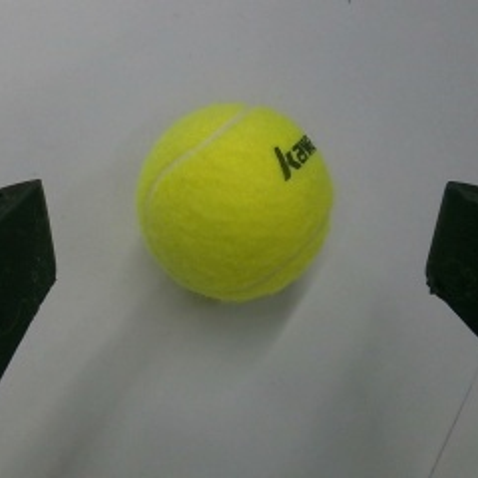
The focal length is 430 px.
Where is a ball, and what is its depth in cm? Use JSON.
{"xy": [236, 202], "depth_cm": 11.9}
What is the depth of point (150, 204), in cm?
13.1
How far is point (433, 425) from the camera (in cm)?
16.1
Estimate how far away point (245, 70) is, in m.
0.221
